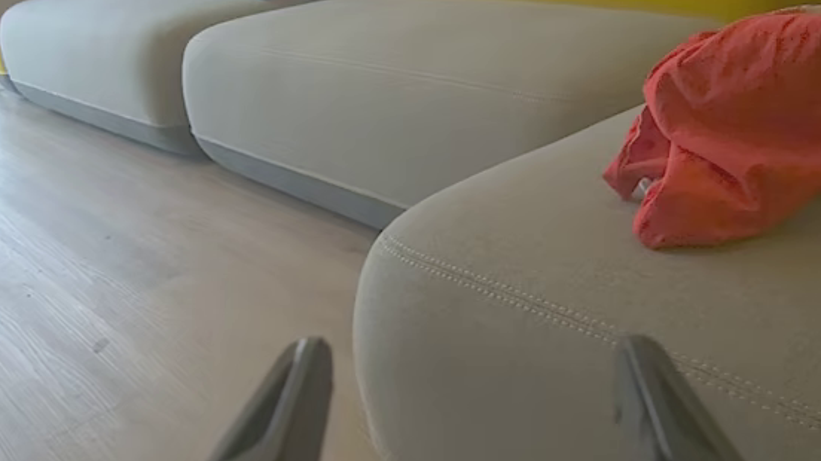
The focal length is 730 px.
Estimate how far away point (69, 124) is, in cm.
215.3
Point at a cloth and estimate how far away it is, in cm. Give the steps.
Location: (772, 127)
Edges: (712, 31), (793, 213)
Size in the image = √((793 − 712)² + (213 − 31)²) = 199 px
Actual size ≈ 13.9 cm
Distance from the camera = focal length × actual size ÷ size in the image = 730 × 13.9 ÷ 199 = 51.0 cm
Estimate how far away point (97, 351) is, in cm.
108.8
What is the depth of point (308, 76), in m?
1.264
